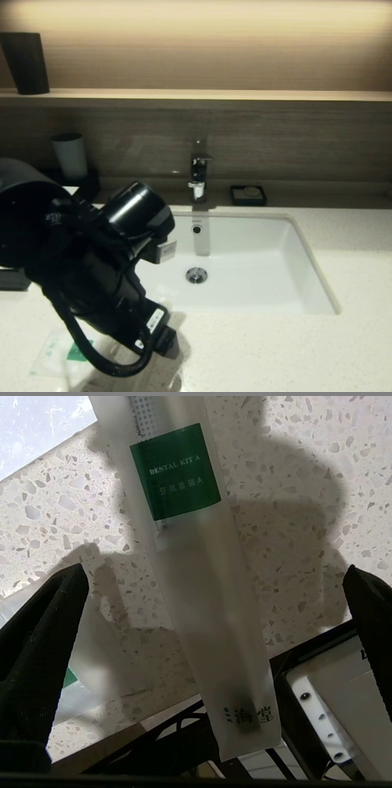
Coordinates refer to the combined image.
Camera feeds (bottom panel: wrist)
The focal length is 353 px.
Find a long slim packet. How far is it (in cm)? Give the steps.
Position in the image: (195, 575)
Endpoints: (157, 580), (241, 550)
Size in pixels = sqrt((241 - 157)^2 + (580 - 550)^2) = 89 px
True size: about 3.7 cm
Distance = focal length * true size / size in pixels = 353 * 3.7 / 89 = 14.7 cm
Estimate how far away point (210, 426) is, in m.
0.133
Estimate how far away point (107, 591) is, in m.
0.157
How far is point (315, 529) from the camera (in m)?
0.149
